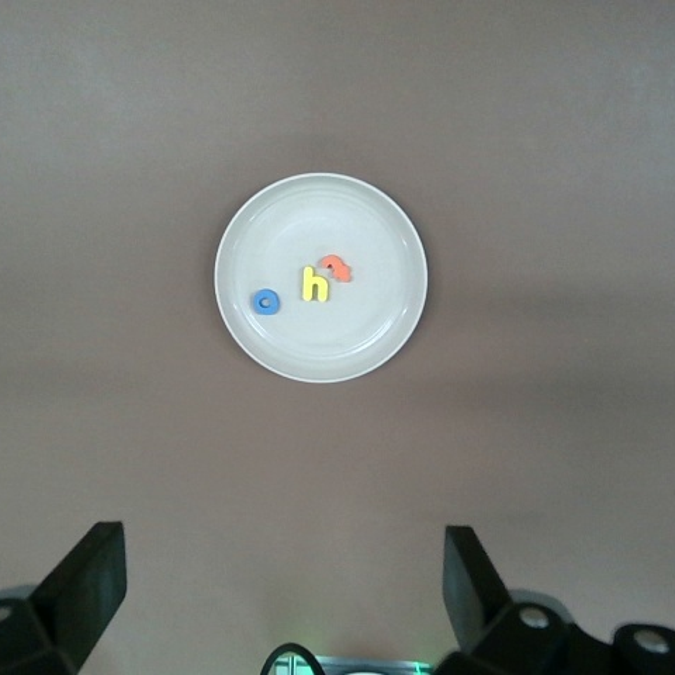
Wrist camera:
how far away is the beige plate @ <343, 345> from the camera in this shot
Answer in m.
0.546 m
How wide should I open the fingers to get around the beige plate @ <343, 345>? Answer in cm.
20.0 cm
